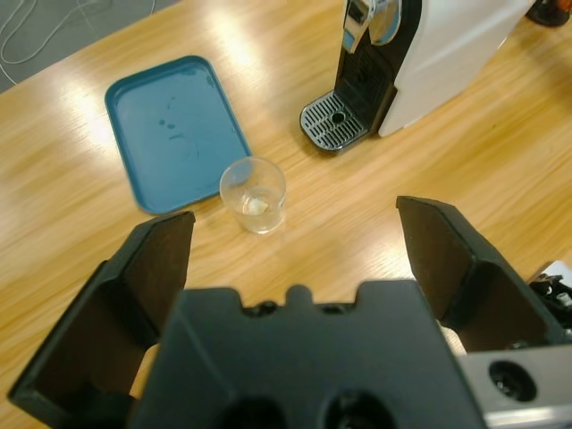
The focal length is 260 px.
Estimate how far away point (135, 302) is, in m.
0.078
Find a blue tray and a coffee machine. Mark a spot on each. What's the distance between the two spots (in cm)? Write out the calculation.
Blue tray: pixel (180, 138), depth ≈ 39.5 cm
Coffee machine: pixel (412, 53), depth ≈ 24.7 cm
Offset in the image plane ≈ 28.1 cm
Depth offset = 39.5 − 24.7 = 14.8 cm
Distance = √(offset in the image plane² + depth offset²) = √(28.1² + 14.8²) = 31.8 cm
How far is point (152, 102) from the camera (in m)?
0.409
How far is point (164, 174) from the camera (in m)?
0.381
